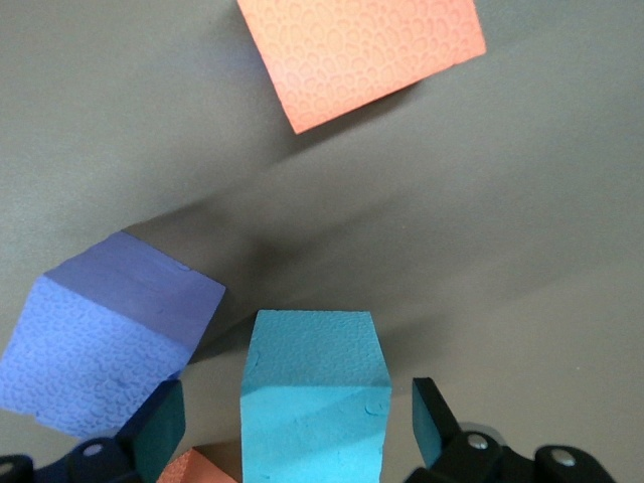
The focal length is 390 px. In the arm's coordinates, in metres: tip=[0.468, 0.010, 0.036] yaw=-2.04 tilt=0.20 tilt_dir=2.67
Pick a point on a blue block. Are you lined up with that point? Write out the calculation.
Blue block: at (316, 386)
Where the gripper would land: (298, 384)
Offset right in the picture: about 0.008 m
Offset up in the picture: about 0.011 m
Picture right, in the arm's axes = (cos(yaw), sin(yaw)) = (cos(-2.04), sin(-2.04)) = (-0.452, -0.892)
Picture up, in the arm's axes = (-sin(yaw), cos(yaw)) = (0.892, -0.452)
Move = offset right * picture right + offset up * picture up = 0.008 * (-0.452, -0.892) + 0.011 * (0.892, -0.452) = (0.006, -0.012) m
Goal = tip + move = (0.468, 0.010) + (0.006, -0.012) = (0.474, -0.002) m
Distance to move = sqrt(0.006^2 + (-0.012)^2) = 0.013 m
Lined up (within 0.02 m)? 0.013 < 0.02, so yes
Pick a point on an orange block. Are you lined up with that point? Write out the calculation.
Orange block: at (334, 54)
Where the gripper would land: (298, 384)
Offset right in the picture: about 0.014 m
Offset up in the picture: about 0.125 m
Picture right, in the arm's axes = (cos(yaw), sin(yaw)) = (cos(-2.04), sin(-2.04)) = (-0.452, -0.892)
Picture up, in the arm's axes = (-sin(yaw), cos(yaw)) = (0.892, -0.452)
Move = offset right * picture right + offset up * picture up = 0.014 * (-0.452, -0.892) + 0.125 * (0.892, -0.452) = (0.105, -0.069) m
Goal = tip + move = (0.468, 0.010) + (0.105, -0.069) = (0.573, -0.059) m
Distance to move = sqrt(0.105^2 + (-0.069)^2) = 0.126 m
Lined up (within 0.02 m)? 0.126 >= 0.02, so no
